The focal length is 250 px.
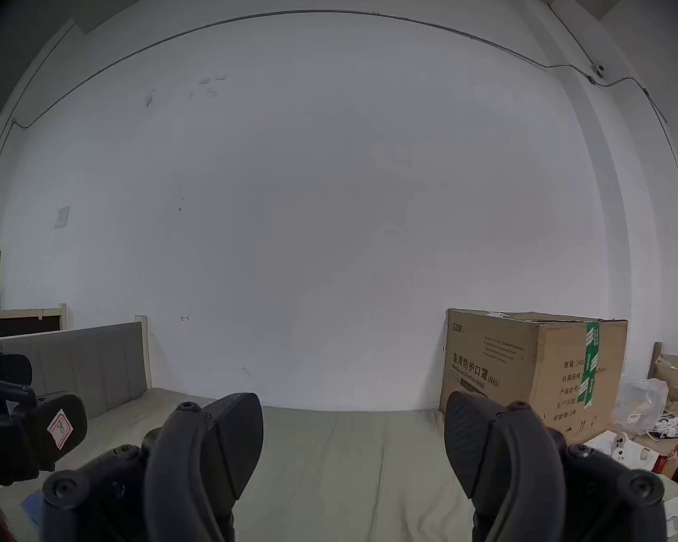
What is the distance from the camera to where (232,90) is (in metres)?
1.20

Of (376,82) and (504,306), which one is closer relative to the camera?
(504,306)

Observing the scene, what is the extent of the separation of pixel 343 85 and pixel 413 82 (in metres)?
0.41

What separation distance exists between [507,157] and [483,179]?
26.4 centimetres

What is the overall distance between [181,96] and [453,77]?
1733 millimetres

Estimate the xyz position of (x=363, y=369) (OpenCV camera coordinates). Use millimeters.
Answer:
(107, 437, 1067)

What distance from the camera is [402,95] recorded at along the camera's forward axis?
118.1 cm

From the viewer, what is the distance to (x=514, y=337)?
1.960 ft

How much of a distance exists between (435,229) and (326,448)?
1023 mm

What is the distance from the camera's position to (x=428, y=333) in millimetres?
1084

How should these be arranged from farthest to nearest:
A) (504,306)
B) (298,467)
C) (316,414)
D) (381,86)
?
(381,86) → (504,306) → (316,414) → (298,467)

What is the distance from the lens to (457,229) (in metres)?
1.12

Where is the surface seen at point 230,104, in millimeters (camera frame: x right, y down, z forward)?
(-634, -969, 1190)

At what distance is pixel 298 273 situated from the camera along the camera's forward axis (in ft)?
3.63

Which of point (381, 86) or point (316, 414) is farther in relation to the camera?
point (381, 86)

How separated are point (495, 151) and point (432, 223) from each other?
24.86 inches

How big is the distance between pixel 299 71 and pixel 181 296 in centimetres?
141.6

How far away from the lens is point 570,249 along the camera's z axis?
109.0 centimetres

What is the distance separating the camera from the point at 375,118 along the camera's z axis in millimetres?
1170

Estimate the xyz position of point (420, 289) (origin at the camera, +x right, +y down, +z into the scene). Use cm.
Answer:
(36.7, 7.9, 110.0)

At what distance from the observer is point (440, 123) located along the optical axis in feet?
3.81

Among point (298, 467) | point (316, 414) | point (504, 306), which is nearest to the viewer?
point (298, 467)

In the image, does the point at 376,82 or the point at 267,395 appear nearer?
the point at 267,395
